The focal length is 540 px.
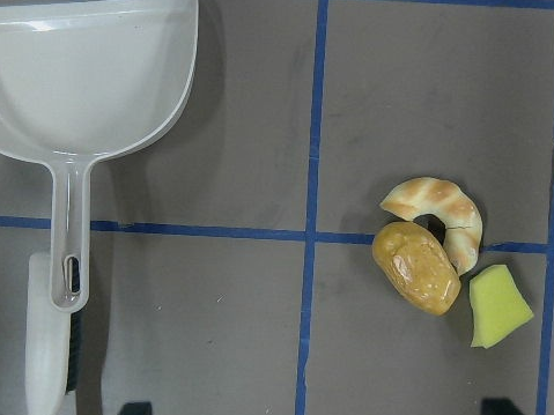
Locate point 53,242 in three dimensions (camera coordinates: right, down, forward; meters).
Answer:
(-0.181, 0.028, 0.435)

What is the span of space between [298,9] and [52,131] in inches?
10.50

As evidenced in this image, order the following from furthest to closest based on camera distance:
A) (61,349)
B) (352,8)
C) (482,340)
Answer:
(352,8), (482,340), (61,349)

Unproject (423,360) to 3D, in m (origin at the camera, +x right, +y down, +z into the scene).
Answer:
(0.144, 0.150, 0.522)

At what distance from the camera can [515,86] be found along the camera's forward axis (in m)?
0.53

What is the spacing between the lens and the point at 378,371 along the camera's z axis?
0.52 m

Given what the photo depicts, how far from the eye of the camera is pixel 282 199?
0.52 m

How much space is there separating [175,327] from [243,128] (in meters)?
0.20

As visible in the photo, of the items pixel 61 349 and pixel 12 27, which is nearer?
pixel 61 349

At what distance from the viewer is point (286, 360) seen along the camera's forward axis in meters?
0.52

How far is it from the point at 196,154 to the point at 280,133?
85mm

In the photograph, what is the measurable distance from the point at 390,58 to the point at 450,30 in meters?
0.07

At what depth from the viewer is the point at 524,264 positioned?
1.720 ft

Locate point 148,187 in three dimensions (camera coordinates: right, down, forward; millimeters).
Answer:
(-125, -19, 524)

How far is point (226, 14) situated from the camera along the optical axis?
0.53 m

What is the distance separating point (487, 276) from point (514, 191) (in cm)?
9.1

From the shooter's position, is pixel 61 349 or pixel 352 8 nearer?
pixel 61 349

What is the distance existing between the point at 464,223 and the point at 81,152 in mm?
369

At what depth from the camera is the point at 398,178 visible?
20.67 inches

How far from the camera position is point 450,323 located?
0.52m

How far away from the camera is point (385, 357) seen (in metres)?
0.52

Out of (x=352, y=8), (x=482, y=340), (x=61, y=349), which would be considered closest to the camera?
(x=61, y=349)
